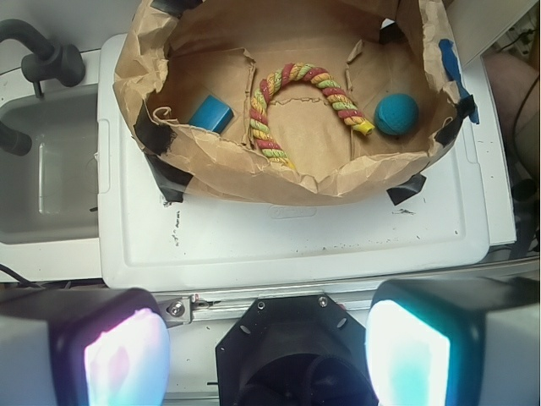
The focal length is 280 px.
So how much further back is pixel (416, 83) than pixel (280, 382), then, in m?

Approximately 0.090 meters.

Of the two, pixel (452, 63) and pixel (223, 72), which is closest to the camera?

Pixel (452, 63).

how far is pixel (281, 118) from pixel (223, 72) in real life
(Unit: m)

Approximately 0.081 meters.

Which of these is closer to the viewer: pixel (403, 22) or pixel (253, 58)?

Pixel (403, 22).

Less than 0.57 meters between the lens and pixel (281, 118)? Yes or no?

Yes.

